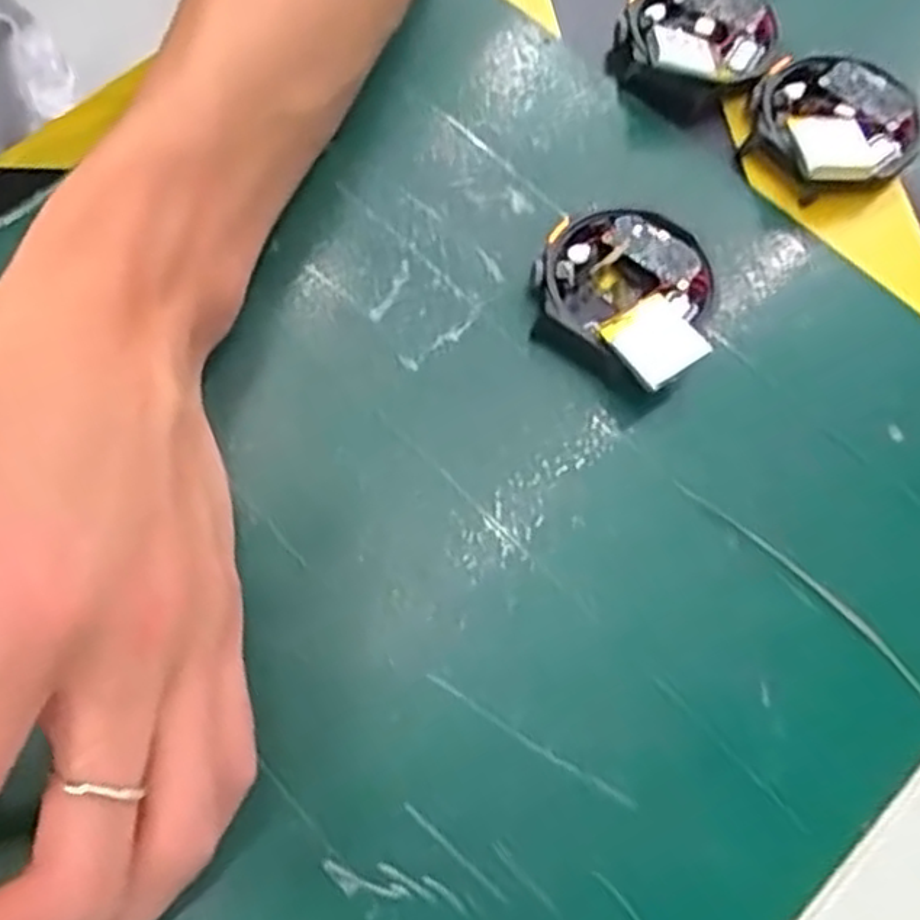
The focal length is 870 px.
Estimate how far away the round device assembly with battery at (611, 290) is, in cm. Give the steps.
Endpoints: (630, 208), (630, 391)
True size ~ 5.2 cm
Apparent size = 391 - 208 = 183 px
Depth = focal length * true size / apparent size = 870 * 5.2 / 183 = 24.7 cm
